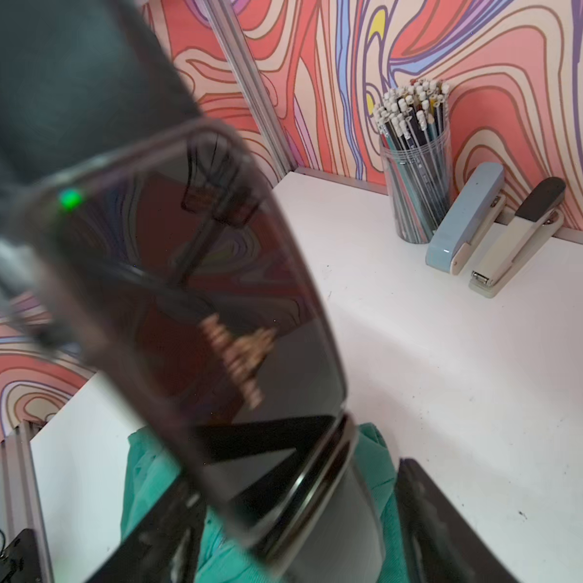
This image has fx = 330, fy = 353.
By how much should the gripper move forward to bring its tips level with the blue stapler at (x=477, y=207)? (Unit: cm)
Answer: 36.3 cm
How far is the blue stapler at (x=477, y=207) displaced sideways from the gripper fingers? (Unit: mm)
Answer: 221 mm to the right
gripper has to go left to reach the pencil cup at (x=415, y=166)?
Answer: No
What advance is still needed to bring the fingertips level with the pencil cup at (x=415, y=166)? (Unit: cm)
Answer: 36.7 cm
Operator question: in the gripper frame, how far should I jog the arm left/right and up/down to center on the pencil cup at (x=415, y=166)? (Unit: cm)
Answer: 13.5 cm to the right, 3.5 cm up
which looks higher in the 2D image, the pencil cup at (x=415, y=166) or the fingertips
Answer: The pencil cup at (x=415, y=166)
